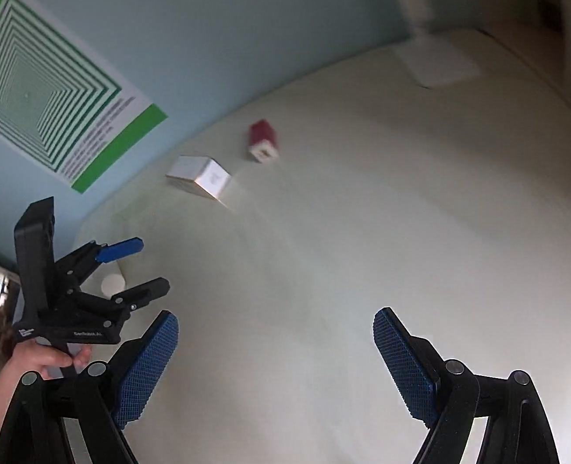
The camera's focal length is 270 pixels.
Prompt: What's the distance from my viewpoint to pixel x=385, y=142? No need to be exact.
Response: 29 cm

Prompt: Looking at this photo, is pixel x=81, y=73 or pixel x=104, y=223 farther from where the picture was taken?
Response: Pixel x=104, y=223

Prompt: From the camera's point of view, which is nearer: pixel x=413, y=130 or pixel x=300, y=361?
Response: Pixel x=300, y=361

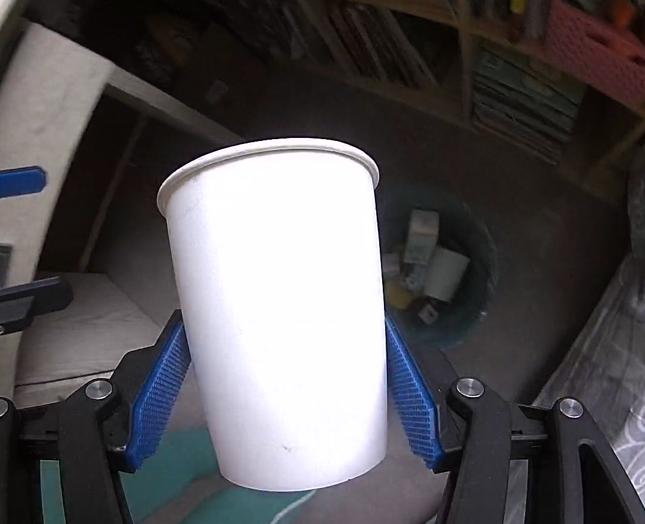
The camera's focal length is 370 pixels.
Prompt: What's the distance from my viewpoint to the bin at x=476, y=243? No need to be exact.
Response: 54 cm

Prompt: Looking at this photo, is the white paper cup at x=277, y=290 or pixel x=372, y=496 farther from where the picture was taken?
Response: Pixel x=372, y=496

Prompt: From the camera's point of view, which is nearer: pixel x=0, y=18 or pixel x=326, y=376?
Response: Pixel x=326, y=376

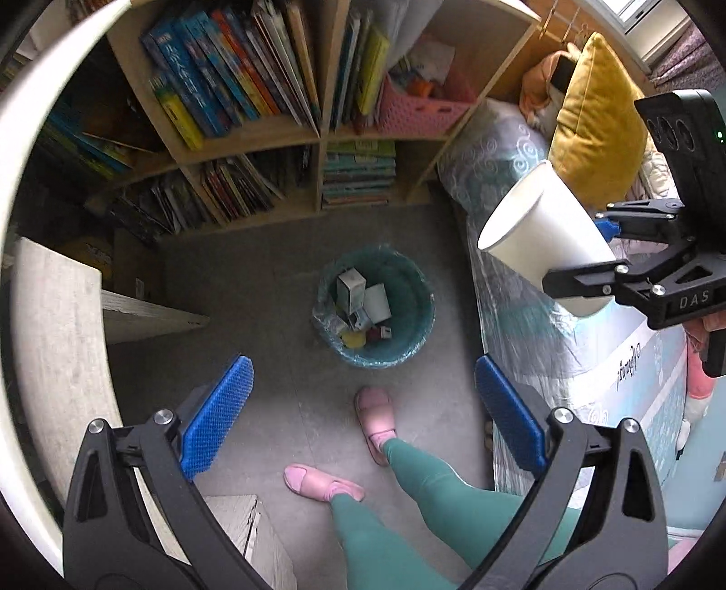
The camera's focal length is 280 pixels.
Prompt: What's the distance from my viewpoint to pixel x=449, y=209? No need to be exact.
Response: 94 cm

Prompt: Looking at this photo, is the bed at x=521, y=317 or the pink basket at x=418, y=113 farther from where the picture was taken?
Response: The bed

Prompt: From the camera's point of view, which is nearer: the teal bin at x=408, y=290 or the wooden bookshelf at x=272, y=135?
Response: The wooden bookshelf

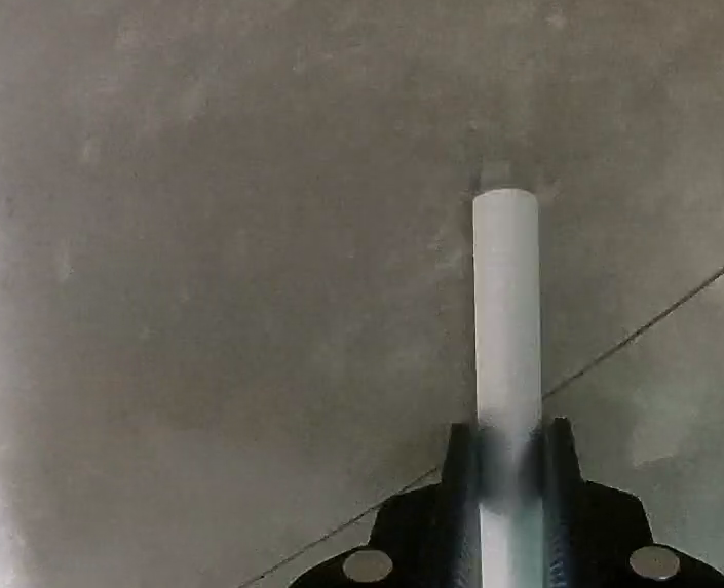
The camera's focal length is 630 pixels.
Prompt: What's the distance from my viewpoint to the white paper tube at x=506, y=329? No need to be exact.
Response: 11 cm

